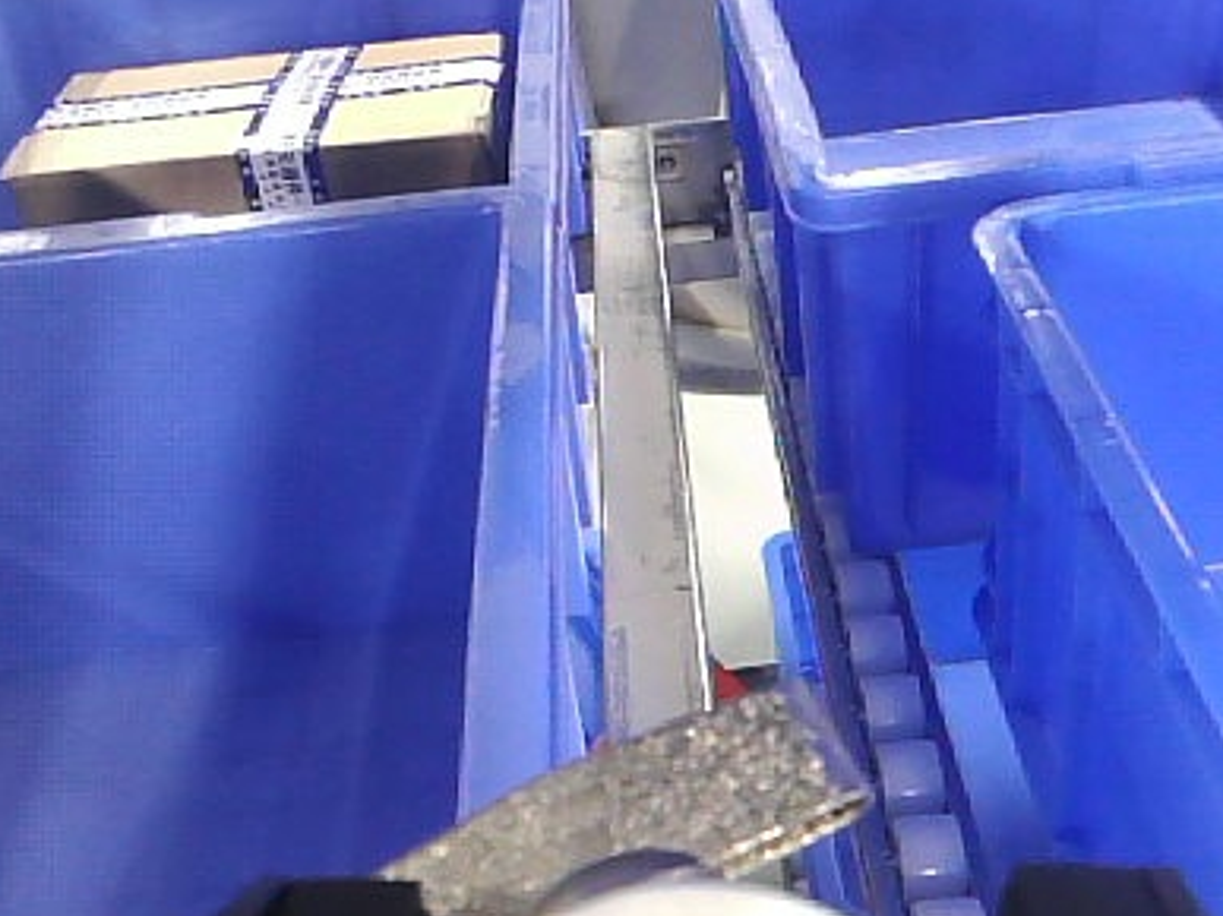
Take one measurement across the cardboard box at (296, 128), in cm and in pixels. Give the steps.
Actual span ≈ 23.9 cm
Opposite edges: (9, 159), (489, 108)
Span in pixels = √((489 − 9)² + (159 − 108)²) = 483 px
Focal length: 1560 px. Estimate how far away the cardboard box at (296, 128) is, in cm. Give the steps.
Depth = focal length × actual span / span in pixels = 1560 × 23.9 / 483 = 77.2 cm
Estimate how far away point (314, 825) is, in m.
0.502
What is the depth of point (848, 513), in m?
0.599
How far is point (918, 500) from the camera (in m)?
0.587
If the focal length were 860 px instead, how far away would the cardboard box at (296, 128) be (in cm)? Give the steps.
Depth = focal length × actual span / span in pixels = 860 × 23.9 / 483 = 42.6 cm
